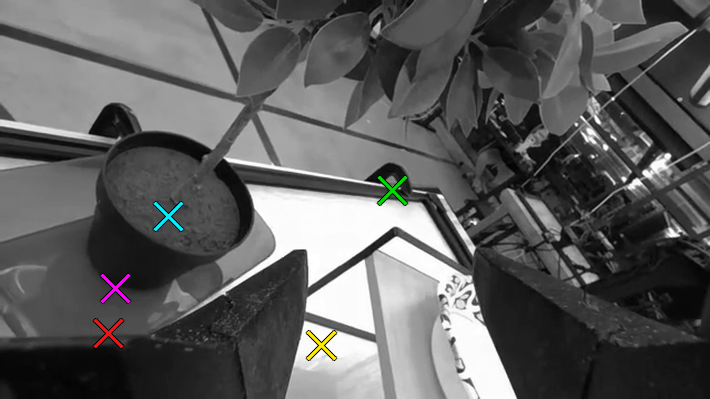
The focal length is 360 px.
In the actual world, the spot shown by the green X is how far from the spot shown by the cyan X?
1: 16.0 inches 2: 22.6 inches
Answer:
2
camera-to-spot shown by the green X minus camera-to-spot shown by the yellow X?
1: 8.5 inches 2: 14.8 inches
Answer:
2
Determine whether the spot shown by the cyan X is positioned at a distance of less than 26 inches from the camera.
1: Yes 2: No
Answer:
1
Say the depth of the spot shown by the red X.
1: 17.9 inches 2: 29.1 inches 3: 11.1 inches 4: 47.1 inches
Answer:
3
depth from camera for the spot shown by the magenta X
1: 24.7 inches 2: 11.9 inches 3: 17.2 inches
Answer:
2
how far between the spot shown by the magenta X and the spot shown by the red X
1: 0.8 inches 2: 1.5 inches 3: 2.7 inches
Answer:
2
